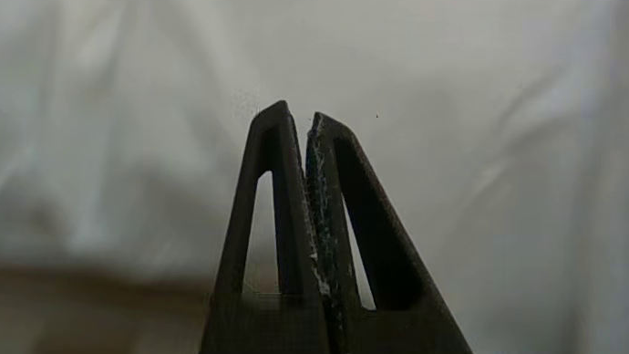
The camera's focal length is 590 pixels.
Query: Camera-to-spot at column 543, row 216 range?
Options: 724 millimetres | 364 millimetres | 183 millimetres | 92 millimetres
Result: 364 millimetres
Query: What's the distance to the spot at column 52, row 305 from the camera position?
Options: 592 millimetres | 902 millimetres | 1375 millimetres
Result: 902 millimetres
Query: In this picture, how far from the camera is the spot at column 166, row 258?
Options: 1324 millimetres | 770 millimetres | 448 millimetres
Result: 448 millimetres
Query: How far back from the lens is the spot at column 371, row 138?
Options: 659 millimetres | 193 millimetres | 1218 millimetres | 356 millimetres
Result: 356 millimetres
Query: the depth at the spot at column 167, row 67?
Options: 994 millimetres | 388 millimetres | 621 millimetres | 242 millimetres
Result: 388 millimetres
Query: Is it more than 700 millimetres from the camera to the spot at column 438, row 19?
Options: No | Yes
Result: No
Query: What's the camera depth reading for the spot at column 64, row 36?
Options: 857 millimetres | 416 millimetres
Result: 416 millimetres
Query: how far is it the spot at column 543, row 216 to the spot at column 167, row 67
Options: 254 millimetres | 174 millimetres | 120 millimetres
Result: 254 millimetres
